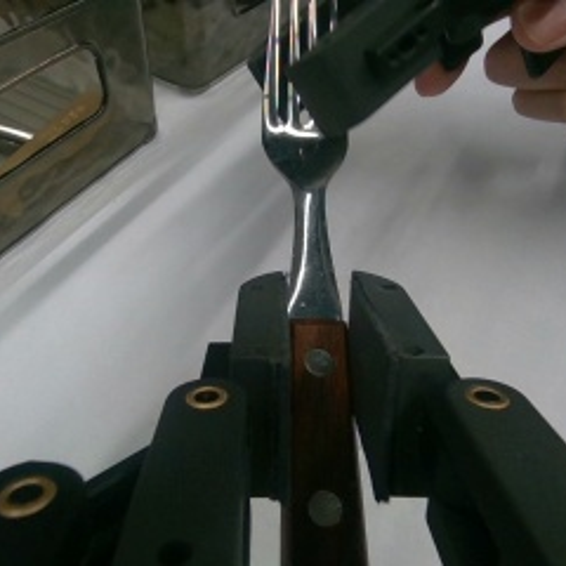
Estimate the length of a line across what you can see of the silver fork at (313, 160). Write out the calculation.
Physical size ≈ 1.9 cm
Opposite edges: (272, 160), (340, 160)
Apparent size = 340 - 272 = 68 px
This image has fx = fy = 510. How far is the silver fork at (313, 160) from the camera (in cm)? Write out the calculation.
Depth = focal length · physical size / apparent size = 510 · 1.9 / 68 = 14.2 cm
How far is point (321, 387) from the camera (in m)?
0.090
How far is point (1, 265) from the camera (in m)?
0.205
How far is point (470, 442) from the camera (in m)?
0.061
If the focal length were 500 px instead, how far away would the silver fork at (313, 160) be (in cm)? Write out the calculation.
Depth = focal length · physical size / apparent size = 500 · 1.9 / 68 = 14.0 cm
